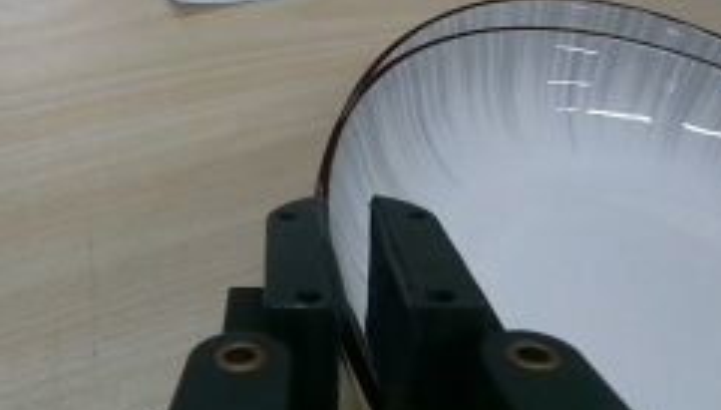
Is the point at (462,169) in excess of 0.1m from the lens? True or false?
true
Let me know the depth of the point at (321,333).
0.079m
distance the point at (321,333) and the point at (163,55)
0.157m
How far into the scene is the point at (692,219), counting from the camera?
0.212m
